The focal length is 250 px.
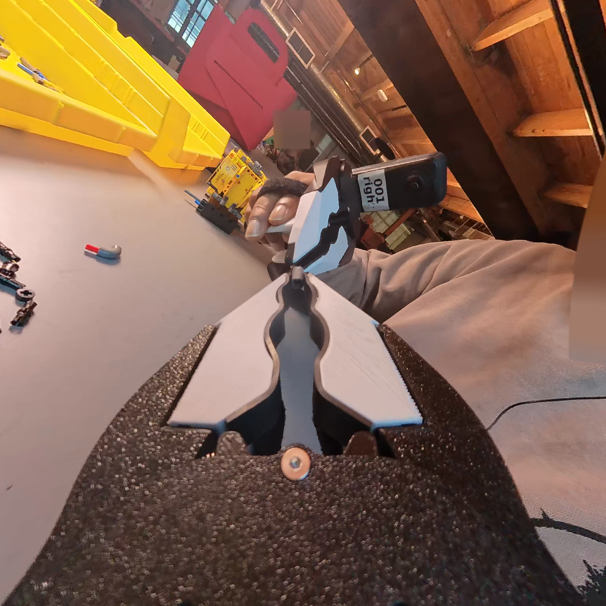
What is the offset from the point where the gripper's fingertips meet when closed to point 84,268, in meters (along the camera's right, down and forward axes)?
(-0.165, -0.012, 0.040)

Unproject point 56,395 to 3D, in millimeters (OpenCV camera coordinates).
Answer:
(-126, 47, 130)

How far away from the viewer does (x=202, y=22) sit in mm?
3586

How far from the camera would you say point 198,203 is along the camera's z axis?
1.338ft

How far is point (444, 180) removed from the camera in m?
0.23

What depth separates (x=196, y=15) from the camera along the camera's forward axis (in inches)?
139.39

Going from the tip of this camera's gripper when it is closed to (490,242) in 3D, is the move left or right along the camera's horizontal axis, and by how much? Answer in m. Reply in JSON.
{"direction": "right", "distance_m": 0.259}

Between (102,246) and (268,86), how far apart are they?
954 millimetres

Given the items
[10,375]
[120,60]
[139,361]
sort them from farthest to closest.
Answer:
[120,60] → [139,361] → [10,375]

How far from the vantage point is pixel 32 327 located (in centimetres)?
14.2

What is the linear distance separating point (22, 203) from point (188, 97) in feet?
1.64

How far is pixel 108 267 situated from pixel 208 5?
5455 millimetres

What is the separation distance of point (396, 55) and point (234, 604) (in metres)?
4.57

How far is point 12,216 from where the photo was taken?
0.591 ft

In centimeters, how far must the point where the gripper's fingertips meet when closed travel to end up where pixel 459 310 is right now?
23.6

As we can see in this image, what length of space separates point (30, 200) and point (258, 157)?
1158 mm

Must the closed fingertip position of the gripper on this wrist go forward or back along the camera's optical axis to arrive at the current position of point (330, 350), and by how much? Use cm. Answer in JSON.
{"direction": "back", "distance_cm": 6.7}

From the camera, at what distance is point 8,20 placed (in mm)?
331

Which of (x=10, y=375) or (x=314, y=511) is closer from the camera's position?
(x=314, y=511)

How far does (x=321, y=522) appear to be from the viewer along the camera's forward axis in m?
0.04

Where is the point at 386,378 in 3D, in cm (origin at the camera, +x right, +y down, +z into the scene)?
(2.5, 2.2, 7.6)

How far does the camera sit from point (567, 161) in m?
3.37

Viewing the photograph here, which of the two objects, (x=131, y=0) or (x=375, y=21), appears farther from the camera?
(x=375, y=21)

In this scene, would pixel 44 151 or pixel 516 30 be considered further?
pixel 516 30

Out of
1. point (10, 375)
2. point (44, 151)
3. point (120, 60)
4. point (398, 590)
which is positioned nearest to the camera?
point (398, 590)

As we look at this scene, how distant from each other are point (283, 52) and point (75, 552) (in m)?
1.17

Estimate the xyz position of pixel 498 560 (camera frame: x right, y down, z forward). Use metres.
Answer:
(0.031, 0.041, 0.041)
